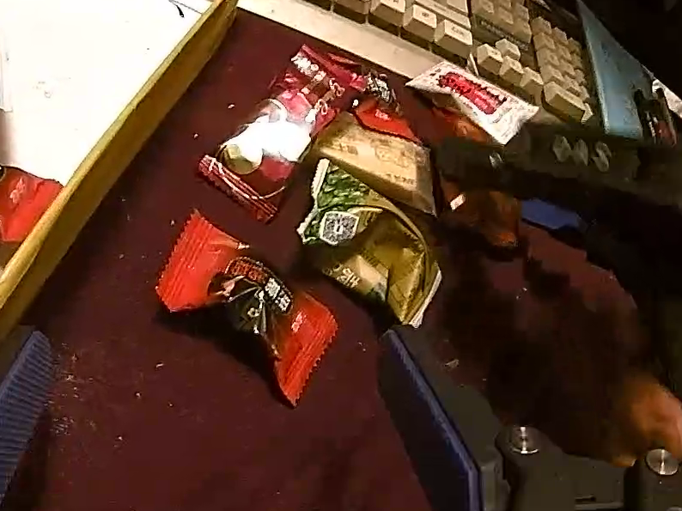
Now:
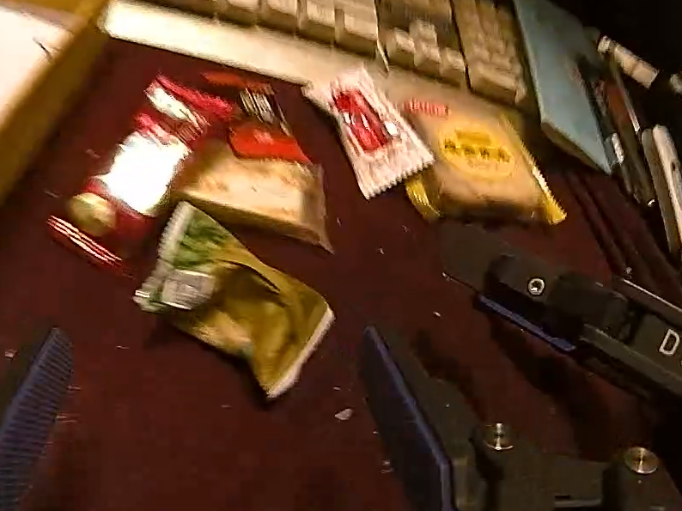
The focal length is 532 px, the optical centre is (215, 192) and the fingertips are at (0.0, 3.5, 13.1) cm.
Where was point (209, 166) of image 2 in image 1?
[340, 131]
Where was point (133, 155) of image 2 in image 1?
[278, 109]
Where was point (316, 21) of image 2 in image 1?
[420, 23]
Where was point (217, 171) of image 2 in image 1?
[347, 137]
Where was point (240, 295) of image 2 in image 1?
[379, 240]
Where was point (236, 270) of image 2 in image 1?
[381, 215]
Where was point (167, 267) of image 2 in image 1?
[318, 207]
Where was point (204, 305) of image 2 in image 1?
[348, 245]
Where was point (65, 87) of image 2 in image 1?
[209, 43]
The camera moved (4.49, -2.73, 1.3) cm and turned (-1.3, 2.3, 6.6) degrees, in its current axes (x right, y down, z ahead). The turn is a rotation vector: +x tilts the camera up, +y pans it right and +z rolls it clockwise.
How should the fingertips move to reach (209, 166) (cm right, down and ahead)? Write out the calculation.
Match in image 1: (340, 131)
Lens distortion: small
Corrected for the turn = (340, 131) rotated by (1.3, -2.3, -6.6) degrees = (310, 107)
Parallax in x = 310 - 209 = 101 px
Pixels from centre = 310 - 215 = 95 px
Depth = (focal length * move right - pixels from centre * move ahead) / parallax = (532 * 4.49 - 95 * 1.3) / 101 = (2388.68 - 123.5) / 101 = 2265.18 / 101 = 22.4 cm
Right of the camera = (x - centre x) * depth / focal length = (209 - 215) * 22.4 / 532 = -0.3 cm
Down from the camera = (y - centre y) * depth / focal length = (166 - 192) * 22.4 / 532 = -1.1 cm
Offset = (right, down, depth) - fingertips = (-0.3, -1.1, 22.4) - (0.0, 3.5, 13.1) = (-0.3, -4.6, 9.3) cm
Between the fingers? no
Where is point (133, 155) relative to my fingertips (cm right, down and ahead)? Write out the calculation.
Match in image 1: (278, 109)
Lens distortion: small
Corrected for the turn = (278, 109) rotated by (1.3, -2.3, -6.6) degrees = (246, 91)
Parallax in x = 246 - 133 = 113 px
Pixels from centre = 246 - 215 = 31 px
Depth = (focal length * move right - pixels from centre * move ahead) / parallax = (532 * 4.49 - 31 * 1.3) / 113 = (2388.68 - 40.3) / 113 = 2348.38 / 113 = 20.8 cm
Right of the camera = (x - centre x) * depth / focal length = (133 - 215) * 20.8 / 532 = -3.2 cm
Down from the camera = (y - centre y) * depth / focal length = (155 - 192) * 20.8 / 532 = -1.4 cm
Offset = (right, down, depth) - fingertips = (-3.2, -1.4, 20.8) - (0.0, 3.5, 13.1) = (-3.2, -4.9, 7.7) cm
Between the fingers? no
